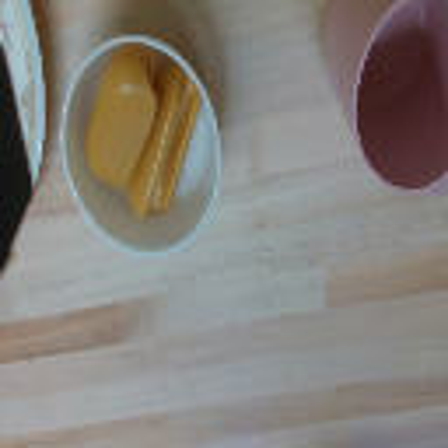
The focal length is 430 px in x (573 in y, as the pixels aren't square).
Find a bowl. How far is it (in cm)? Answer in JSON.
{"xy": [201, 197], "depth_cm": 32.7}
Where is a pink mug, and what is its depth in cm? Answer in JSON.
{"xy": [393, 89], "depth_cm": 32.4}
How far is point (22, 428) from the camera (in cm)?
44.6
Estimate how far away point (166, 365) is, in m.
0.422
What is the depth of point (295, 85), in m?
0.327
